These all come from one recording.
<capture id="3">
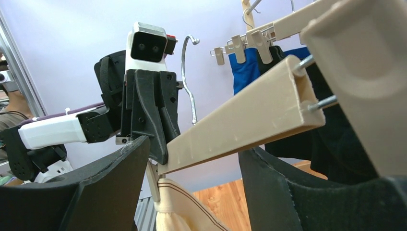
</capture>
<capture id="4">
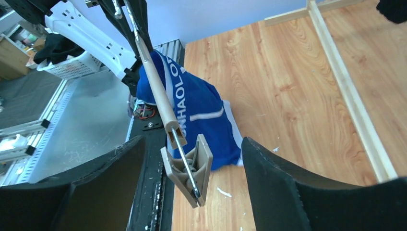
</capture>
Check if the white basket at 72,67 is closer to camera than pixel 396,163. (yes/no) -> No
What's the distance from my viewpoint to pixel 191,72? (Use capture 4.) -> 0.663 m
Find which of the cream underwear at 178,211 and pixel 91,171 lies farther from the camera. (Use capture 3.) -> The cream underwear at 178,211
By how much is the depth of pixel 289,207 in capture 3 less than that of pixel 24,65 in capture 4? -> 3.201 m
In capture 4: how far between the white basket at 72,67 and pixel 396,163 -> 1.003 m
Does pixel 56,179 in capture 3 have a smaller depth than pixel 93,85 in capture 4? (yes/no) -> Yes
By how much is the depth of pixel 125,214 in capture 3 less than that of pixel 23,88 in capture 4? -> 2.921 m
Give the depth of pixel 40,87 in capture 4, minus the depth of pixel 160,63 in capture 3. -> 2.552 m
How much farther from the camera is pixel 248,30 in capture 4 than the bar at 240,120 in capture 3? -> 0.597 m
